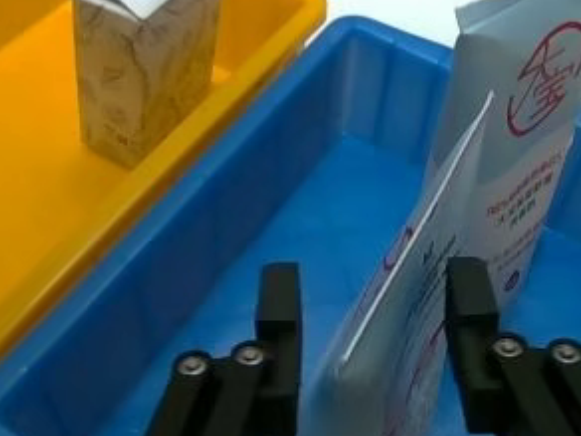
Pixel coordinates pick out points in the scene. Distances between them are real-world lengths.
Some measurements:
What's the length of the vector from point x=460, y=339 to point x=156, y=219? Tell me briefly.
=> Point x=460, y=339 and point x=156, y=219 sit about 14.1 centimeters from each other.
Can you see whether point x=48, y=349 or point x=34, y=162 is farther from the camera? Use a full sentence.
=> Of point x=48, y=349 and point x=34, y=162, the more distant from the viewpoint is point x=34, y=162.
For the log: distance between point x=48, y=349 and point x=56, y=28? Use a full sentence.
=> In the real scene, point x=48, y=349 and point x=56, y=28 are separated by 24.4 centimeters, point to point.
i need the depth for point x=510, y=253
Tell me briefly.
=> The range from the camera to point x=510, y=253 is 27.5 centimeters.
Give me the range from the camera to point x=56, y=190. Tell me briefly.
=> The z-distance from the camera to point x=56, y=190 is 36.8 centimeters.
Which of these two is further from the camera: point x=56, y=28, point x=460, y=339? Use a full sentence.
=> Of point x=56, y=28 and point x=460, y=339, the one farther from the camera is point x=56, y=28.
Need depth of point x=156, y=219 from the camera. Tell me briefly.
=> Measured from the camera, point x=156, y=219 is 27.2 centimeters away.
